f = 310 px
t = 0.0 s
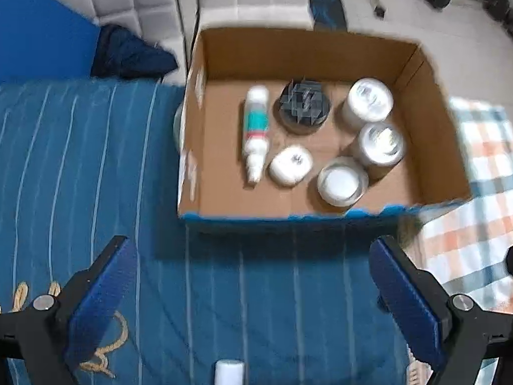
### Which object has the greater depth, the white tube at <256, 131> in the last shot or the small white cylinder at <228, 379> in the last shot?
the white tube

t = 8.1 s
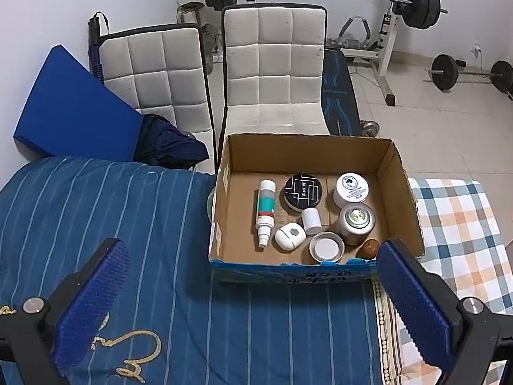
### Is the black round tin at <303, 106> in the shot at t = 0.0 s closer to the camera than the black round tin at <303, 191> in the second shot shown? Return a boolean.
true

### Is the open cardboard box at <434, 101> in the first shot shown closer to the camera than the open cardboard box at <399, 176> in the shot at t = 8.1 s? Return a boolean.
true

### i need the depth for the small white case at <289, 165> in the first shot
397 mm

